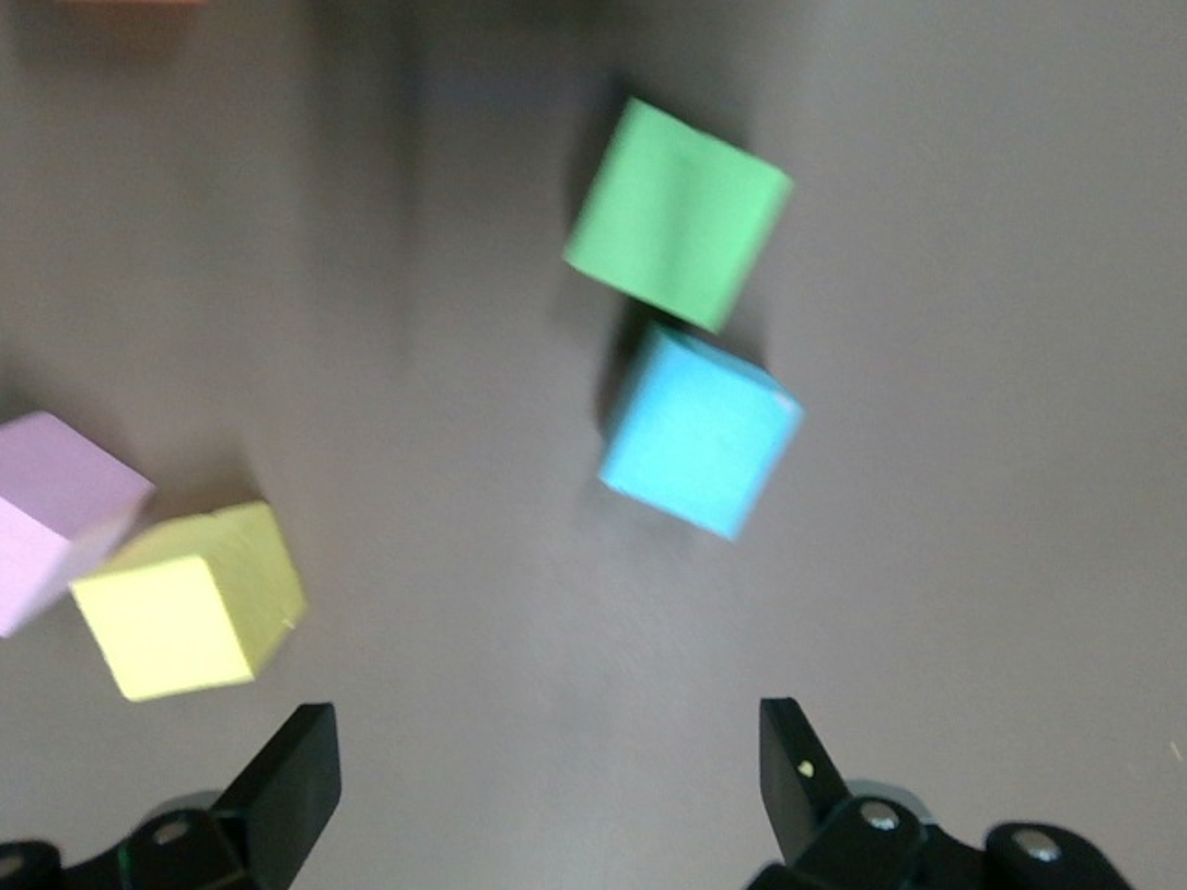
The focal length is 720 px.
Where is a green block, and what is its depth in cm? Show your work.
Pixel: (681, 208)
Edge pixels: (596, 179), (756, 257)
Size in the image = sqrt((756 - 596)^2 + (257 - 179)^2) = 178 px
Physical size: about 6.4 cm
Distance = focal length * physical size / size in the image = 720 * 6.4 / 178 = 25.9 cm
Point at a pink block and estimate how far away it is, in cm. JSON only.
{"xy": [71, 501], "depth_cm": 30.2}
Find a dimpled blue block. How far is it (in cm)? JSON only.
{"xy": [701, 425], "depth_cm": 27.8}
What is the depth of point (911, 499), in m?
0.35
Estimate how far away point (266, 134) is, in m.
0.30
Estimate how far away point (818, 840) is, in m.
0.10
